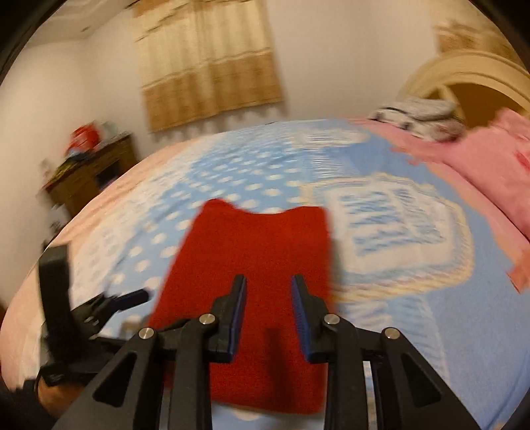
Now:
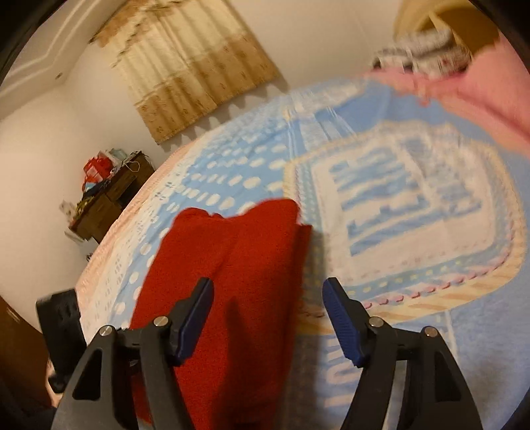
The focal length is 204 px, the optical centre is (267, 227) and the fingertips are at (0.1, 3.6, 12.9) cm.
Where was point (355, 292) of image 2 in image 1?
[364, 278]
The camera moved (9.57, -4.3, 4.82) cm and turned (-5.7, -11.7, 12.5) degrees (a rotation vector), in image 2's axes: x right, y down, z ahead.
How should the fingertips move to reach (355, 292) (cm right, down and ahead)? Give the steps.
Match in image 1: (364, 278)
Lens distortion: too large to triangulate
Depth by eye ≈ 14.6 cm
Right of the camera ≈ 7.0 cm
Down from the camera ≈ 5.2 cm
Offset = (right, down, depth) - fingertips = (7.0, 5.2, 14.6) - (0.1, 3.6, 12.9) = (6.9, 1.6, 1.7) cm
Between the fingers? no
